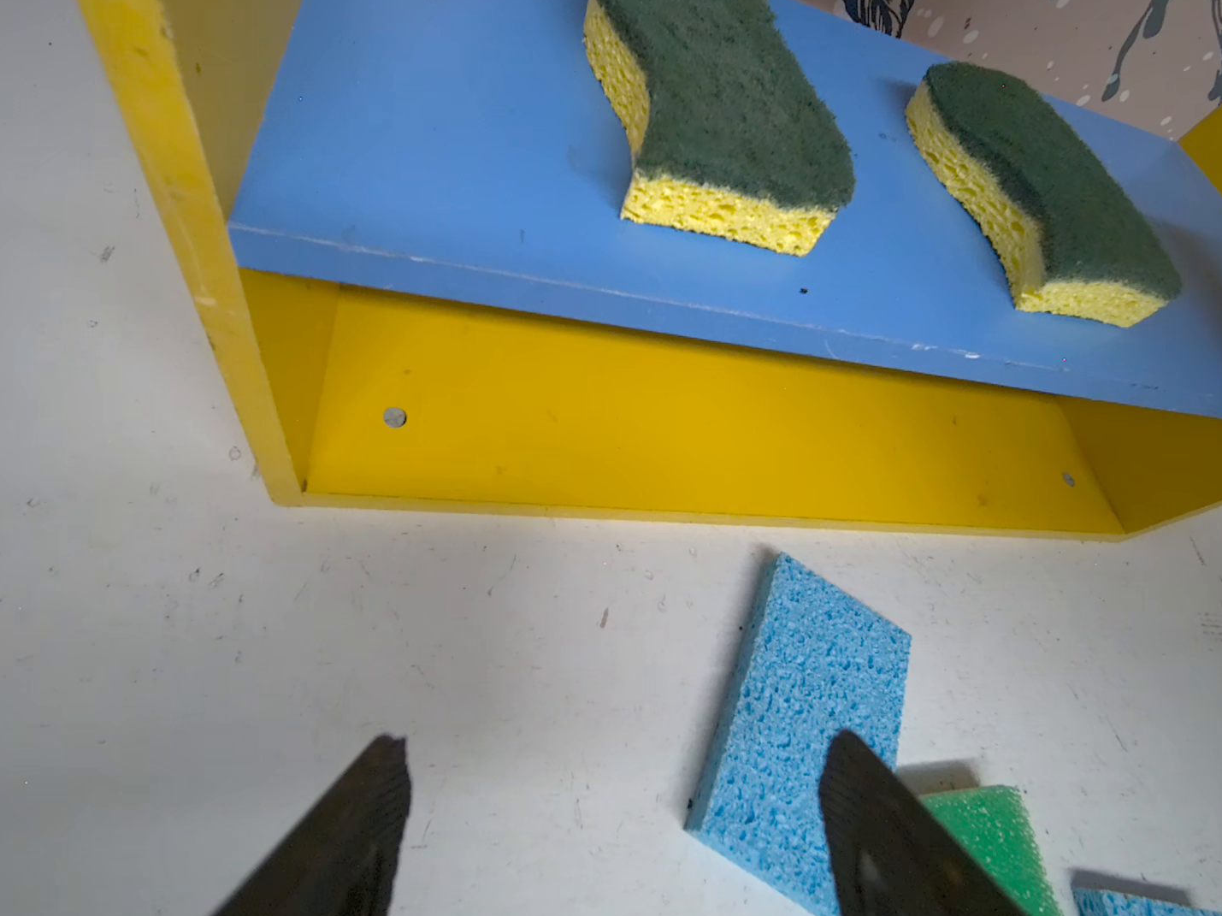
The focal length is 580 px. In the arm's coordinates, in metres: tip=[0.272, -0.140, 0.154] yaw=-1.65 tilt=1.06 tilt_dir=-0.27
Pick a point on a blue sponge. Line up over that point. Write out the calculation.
Blue sponge: pixel (817, 681)
Spot straight below the gripper: (479, 796)
Offset right in the image ≈ 0.141 m
Offset up in the image ≈ 0.040 m
Image right, in the arm's axes = (cos(yaw), sin(yaw)) = (cos(-1.65), sin(-1.65)) = (-0.079, -0.997)
Image up, in the arm's axes = (-sin(yaw), cos(yaw)) = (0.997, -0.079)
Move = offset right × image right + offset up × image up = 0.141 × (-0.079, -0.997) + 0.040 × (0.997, -0.079) = (0.029, -0.144) m
Goal = tip + move = (0.272, -0.140) + (0.029, -0.144) = (0.301, -0.284) m
Length of the move = √(0.029² + (-0.144)²) = 0.147 m
Lined up already (within 0.02 m)? 0.147 ≥ 0.02, so no
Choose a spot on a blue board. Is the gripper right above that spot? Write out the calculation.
Blue board: pixel (440, 164)
Spot straight below the gripper: (479, 796)
Offset right in the image ≈ -0.044 m
Offset up in the image ≈ 0.129 m
Image right, in the arm's axes = (cos(yaw), sin(yaw)) = (cos(-1.65), sin(-1.65)) = (-0.079, -0.997)
Image up, in the arm's axes = (-sin(yaw), cos(yaw)) = (0.997, -0.079)
Move = offset right × image right + offset up × image up = -0.044 × (-0.079, -0.997) + 0.129 × (0.997, -0.079) = (0.132, 0.034) m
Goal = tip + move = (0.272, -0.140) + (0.132, 0.034) = (0.404, -0.106) m
Length of the move = √(0.132² + 0.034²) = 0.136 m
Lined up (within 0.02 m)? 0.136 ≥ 0.02, so no
